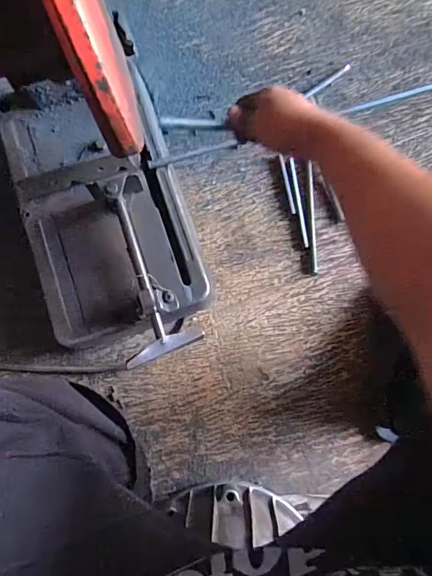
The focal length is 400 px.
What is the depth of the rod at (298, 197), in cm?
71.0
